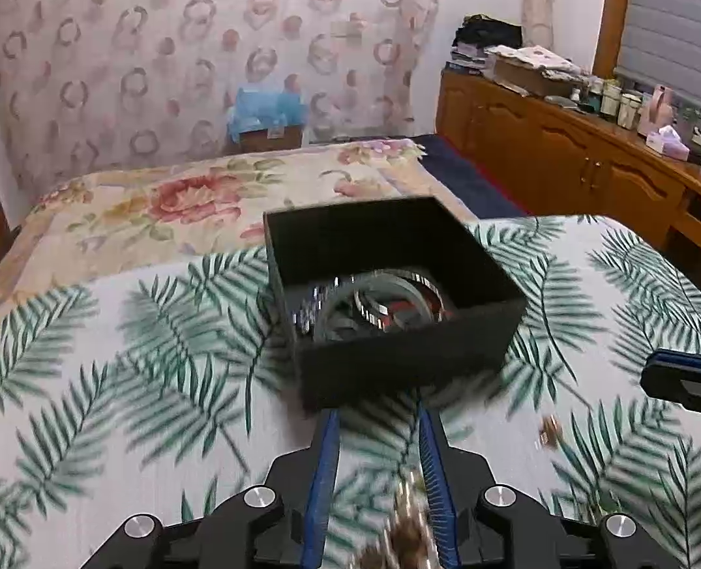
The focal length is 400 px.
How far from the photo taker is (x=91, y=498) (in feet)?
0.513

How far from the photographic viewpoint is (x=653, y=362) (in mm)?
142

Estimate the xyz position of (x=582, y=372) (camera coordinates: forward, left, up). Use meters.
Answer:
(0.234, -0.157, -0.057)

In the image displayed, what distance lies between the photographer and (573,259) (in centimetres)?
34.5

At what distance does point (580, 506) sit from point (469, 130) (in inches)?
81.73

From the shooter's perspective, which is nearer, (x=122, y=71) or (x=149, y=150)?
(x=122, y=71)

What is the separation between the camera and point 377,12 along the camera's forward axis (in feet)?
5.636

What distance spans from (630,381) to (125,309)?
37.5 centimetres

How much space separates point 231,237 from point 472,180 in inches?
29.53

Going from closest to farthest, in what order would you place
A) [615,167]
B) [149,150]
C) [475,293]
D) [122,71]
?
[475,293] → [615,167] → [122,71] → [149,150]

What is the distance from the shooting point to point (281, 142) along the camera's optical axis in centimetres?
177.4

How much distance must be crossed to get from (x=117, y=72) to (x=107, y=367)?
1918mm

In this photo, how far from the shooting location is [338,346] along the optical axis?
0.588 feet

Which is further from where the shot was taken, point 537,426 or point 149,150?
point 149,150

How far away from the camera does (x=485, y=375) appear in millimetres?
234

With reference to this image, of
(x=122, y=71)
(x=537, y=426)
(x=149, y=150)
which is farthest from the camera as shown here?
(x=149, y=150)

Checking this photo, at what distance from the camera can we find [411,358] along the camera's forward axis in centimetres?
20.2

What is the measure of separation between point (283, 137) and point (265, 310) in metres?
1.688

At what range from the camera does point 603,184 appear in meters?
1.235

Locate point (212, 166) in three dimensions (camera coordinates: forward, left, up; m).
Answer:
(1.224, 0.452, 0.391)

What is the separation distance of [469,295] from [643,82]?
1917 mm

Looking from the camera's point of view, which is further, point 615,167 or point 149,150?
point 149,150

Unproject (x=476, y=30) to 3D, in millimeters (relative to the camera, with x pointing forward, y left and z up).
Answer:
(1759, -635, 1382)
